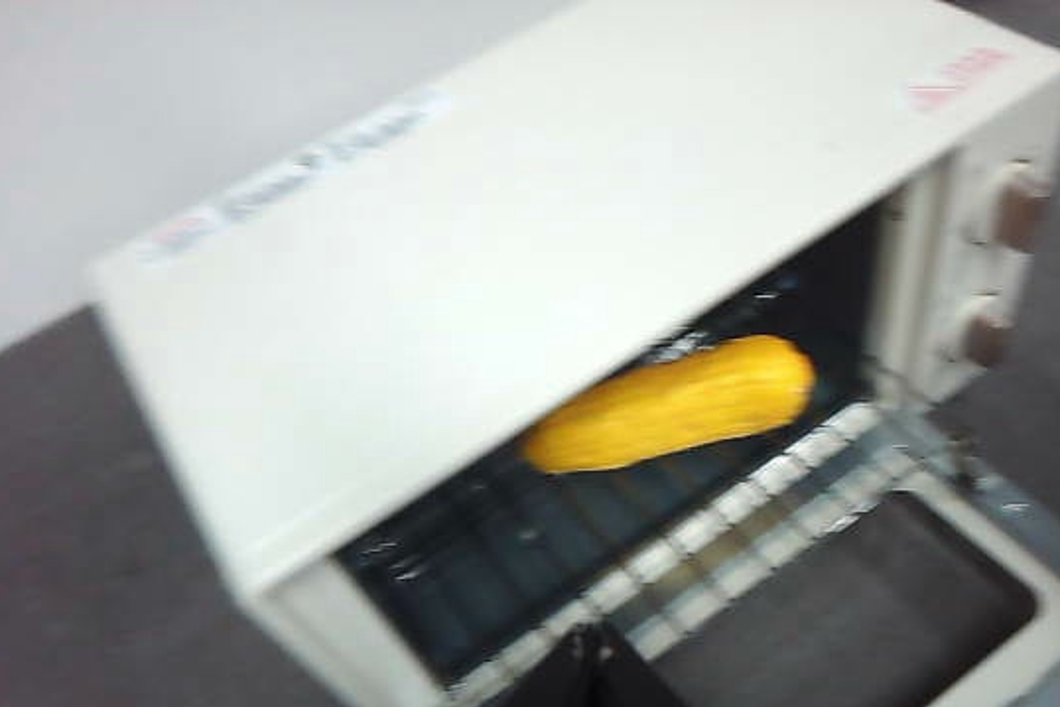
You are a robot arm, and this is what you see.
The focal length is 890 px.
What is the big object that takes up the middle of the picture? a white toaster oven
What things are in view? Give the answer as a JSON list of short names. ["toaster oven", "open oven door", "wire rack", "yellow corn-like object", "control knobs", "black gripper tip"]
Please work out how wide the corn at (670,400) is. ~0.039 m
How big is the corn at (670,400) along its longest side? ~0.132 m
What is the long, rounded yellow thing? it looks like an ear of corn
